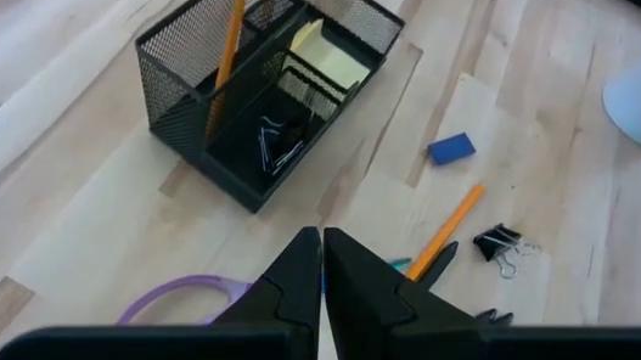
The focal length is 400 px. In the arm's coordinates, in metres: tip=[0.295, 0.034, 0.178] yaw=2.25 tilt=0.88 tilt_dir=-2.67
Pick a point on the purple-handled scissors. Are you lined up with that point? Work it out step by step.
Purple-handled scissors: at (232, 287)
Where the gripper would land if lowered straight down: (239, 329)
Offset right in the picture ≈ -0.006 m
Offset up in the picture ≈ 0.026 m
Picture right, in the arm's axes = (cos(yaw), sin(yaw)) = (cos(2.25), sin(2.25)) = (-0.628, 0.778)
Picture up, in the arm's axes = (-sin(yaw), cos(yaw)) = (-0.778, -0.628)
Move = offset right * picture right + offset up * picture up = -0.006 * (-0.628, 0.778) + 0.026 * (-0.778, -0.628) = (-0.016, -0.021) m
New position = tip + move = (0.295, 0.034) + (-0.016, -0.021) = (0.279, 0.013) m
Distance to move = sqrt((-0.016)^2 + (-0.021)^2) = 0.026 m
Lined up (within 0.02 m)? 0.026 >= 0.02, so no
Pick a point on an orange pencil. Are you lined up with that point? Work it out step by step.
Orange pencil: at (449, 226)
Where the gripper would land if lowered straight down: (239, 329)
Offset right in the picture ≈ 0.165 m
Offset up in the picture ≈ 0.082 m
Picture right, in the arm's axes = (cos(yaw), sin(yaw)) = (cos(2.25), sin(2.25)) = (-0.628, 0.778)
Picture up, in the arm's axes = (-sin(yaw), cos(yaw)) = (-0.778, -0.628)
Move = offset right * picture right + offset up * picture up = 0.165 * (-0.628, 0.778) + 0.082 * (-0.778, -0.628) = (-0.167, 0.077) m
New position = tip + move = (0.295, 0.034) + (-0.167, 0.077) = (0.128, 0.111) m
Distance to move = sqrt((-0.167)^2 + 0.077^2) = 0.184 m
Lined up (within 0.02 m)? 0.184 >= 0.02, so no
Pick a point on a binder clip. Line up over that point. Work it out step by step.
Binder clip: at (500, 240)
Where the gripper would land if lowered straight down: (239, 329)
Offset right in the picture ≈ 0.208 m
Offset up in the picture ≈ 0.073 m
Picture right, in the arm's axes = (cos(yaw), sin(yaw)) = (cos(2.25), sin(2.25)) = (-0.628, 0.778)
Picture up, in the arm's axes = (-sin(yaw), cos(yaw)) = (-0.778, -0.628)
Move = offset right * picture right + offset up * picture up = 0.208 * (-0.628, 0.778) + 0.073 * (-0.778, -0.628) = (-0.187, 0.116) m
New position = tip + move = (0.295, 0.034) + (-0.187, 0.116) = (0.108, 0.150) m
Distance to move = sqrt((-0.187)^2 + 0.116^2) = 0.220 m
Lined up to begin with (within 0.02 m)? 0.220 >= 0.02, so no
